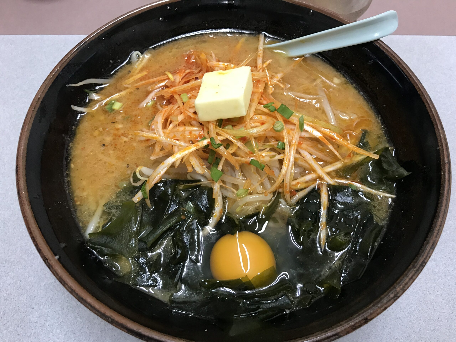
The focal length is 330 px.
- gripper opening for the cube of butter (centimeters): 2.9
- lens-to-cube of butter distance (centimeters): 17.2
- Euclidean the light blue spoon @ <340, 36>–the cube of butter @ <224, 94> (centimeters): 9.2
